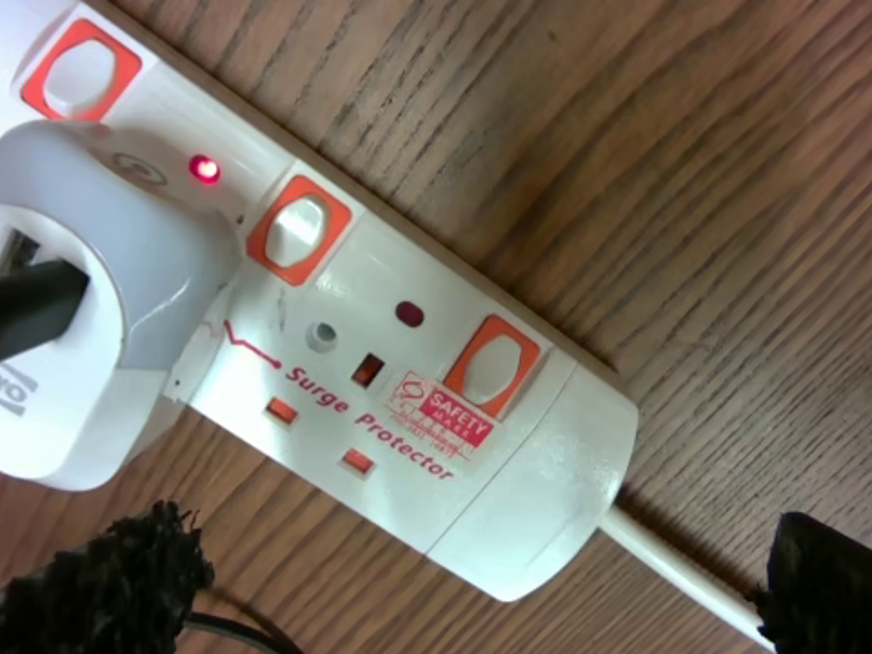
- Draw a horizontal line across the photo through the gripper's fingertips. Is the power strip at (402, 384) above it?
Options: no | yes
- yes
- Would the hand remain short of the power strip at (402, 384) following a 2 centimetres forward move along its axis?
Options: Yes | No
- Yes
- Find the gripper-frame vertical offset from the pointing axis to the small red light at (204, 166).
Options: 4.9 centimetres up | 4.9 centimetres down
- 4.9 centimetres up
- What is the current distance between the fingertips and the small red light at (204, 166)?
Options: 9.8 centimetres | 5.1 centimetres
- 9.8 centimetres
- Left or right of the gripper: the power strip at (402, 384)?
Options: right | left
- left
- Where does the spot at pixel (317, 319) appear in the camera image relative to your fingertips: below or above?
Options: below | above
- above
